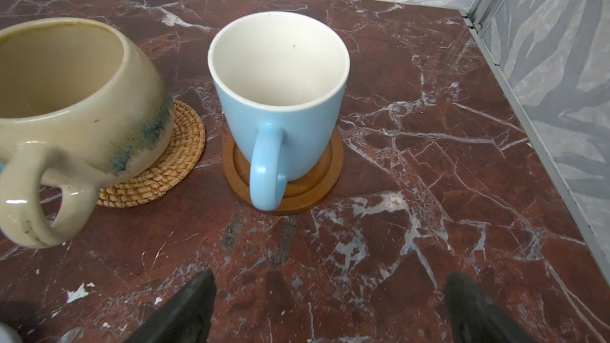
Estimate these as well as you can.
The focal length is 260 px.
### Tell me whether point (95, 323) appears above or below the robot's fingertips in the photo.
Point (95, 323) appears below the robot's fingertips in the photo.

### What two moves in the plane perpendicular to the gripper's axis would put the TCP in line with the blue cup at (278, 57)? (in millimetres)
To line the gripper up with the blue cup at (278, 57) in its own frame, it should move 33 millimetres to the left and 48 millimetres up.

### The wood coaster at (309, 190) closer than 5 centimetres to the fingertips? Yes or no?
no

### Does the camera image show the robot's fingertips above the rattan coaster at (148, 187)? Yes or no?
No.

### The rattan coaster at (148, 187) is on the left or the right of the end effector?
left

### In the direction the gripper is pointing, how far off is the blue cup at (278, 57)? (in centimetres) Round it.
Estimated 14 centimetres.

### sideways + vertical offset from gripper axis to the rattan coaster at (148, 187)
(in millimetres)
To line the gripper up with the rattan coaster at (148, 187) in its own frame, it should move 142 millimetres to the left and 42 millimetres down.

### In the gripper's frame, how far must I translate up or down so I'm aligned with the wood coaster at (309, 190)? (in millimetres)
The up/down move of the end effector in its own frame that lines it up with the wood coaster at (309, 190) is 51 millimetres down.

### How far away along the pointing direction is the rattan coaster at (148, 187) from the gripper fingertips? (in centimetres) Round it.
Around 11 centimetres to go.

